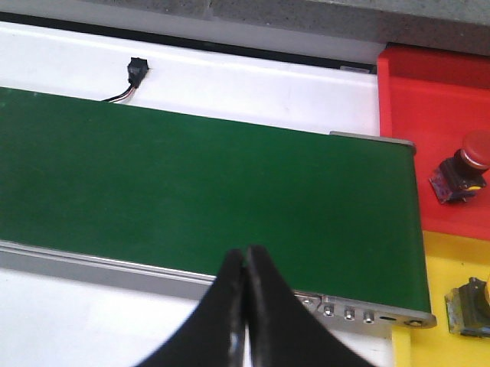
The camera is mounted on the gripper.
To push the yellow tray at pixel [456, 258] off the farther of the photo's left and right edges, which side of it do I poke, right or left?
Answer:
right
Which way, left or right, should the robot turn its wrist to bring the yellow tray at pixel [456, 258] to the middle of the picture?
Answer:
right
